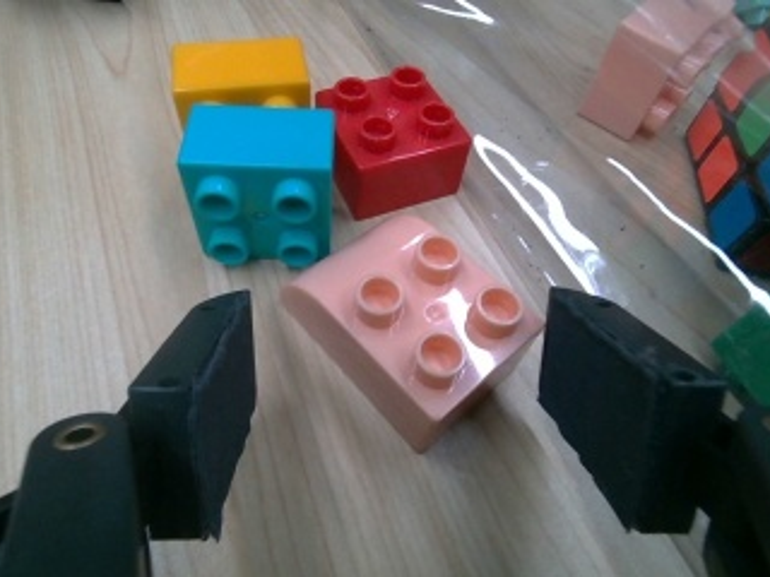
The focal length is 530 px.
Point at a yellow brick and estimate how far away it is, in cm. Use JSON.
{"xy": [239, 75], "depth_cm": 12.0}
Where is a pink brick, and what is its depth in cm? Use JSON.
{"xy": [412, 344], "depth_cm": 9.7}
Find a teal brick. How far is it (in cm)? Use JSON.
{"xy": [256, 181], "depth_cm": 10.8}
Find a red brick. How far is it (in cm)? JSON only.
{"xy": [393, 145], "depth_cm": 12.7}
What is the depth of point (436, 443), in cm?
10.7
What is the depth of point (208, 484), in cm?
6.6
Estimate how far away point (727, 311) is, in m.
0.13
